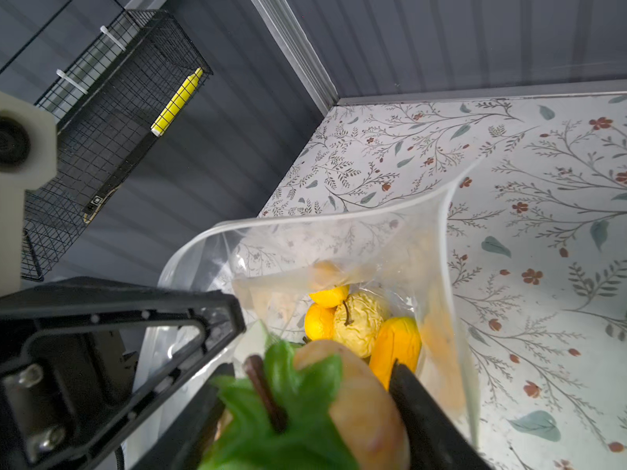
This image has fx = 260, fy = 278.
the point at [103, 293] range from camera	10.2cm.
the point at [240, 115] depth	59.3cm.
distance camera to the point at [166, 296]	10.4cm.
